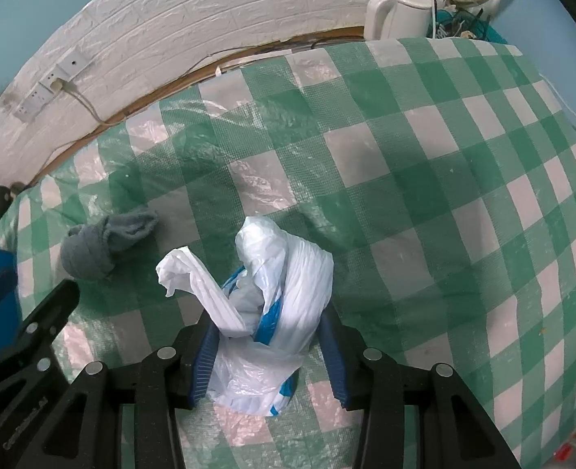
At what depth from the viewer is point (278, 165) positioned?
14.1cm

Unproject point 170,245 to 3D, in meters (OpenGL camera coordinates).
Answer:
(-0.071, -0.006, -0.142)

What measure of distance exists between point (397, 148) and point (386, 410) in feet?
0.451

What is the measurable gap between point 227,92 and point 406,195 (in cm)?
12.6

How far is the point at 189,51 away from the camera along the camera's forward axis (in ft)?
1.700

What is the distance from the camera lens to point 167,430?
0.042 meters

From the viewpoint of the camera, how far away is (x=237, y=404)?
0.109 m

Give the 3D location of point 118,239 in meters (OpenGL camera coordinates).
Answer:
(-0.099, -0.002, -0.123)

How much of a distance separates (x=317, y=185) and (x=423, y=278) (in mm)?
81

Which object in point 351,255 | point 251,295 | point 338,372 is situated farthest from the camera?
point 351,255

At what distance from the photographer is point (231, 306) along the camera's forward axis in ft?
0.319

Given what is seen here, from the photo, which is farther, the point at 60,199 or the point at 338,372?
the point at 60,199

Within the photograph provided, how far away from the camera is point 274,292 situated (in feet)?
0.337

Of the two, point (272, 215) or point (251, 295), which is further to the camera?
point (272, 215)

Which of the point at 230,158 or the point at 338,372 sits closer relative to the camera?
the point at 338,372

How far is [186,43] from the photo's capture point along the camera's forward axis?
1.605ft

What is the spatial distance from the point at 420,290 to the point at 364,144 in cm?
9.0

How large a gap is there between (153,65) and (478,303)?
81.0 centimetres

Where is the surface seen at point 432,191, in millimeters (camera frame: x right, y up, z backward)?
(88, 27, -134)

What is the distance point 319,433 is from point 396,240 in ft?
0.402

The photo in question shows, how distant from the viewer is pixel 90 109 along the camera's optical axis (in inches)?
21.21

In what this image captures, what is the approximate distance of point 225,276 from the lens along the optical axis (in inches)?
5.40

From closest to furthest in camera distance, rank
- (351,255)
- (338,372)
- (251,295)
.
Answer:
(338,372) < (251,295) < (351,255)
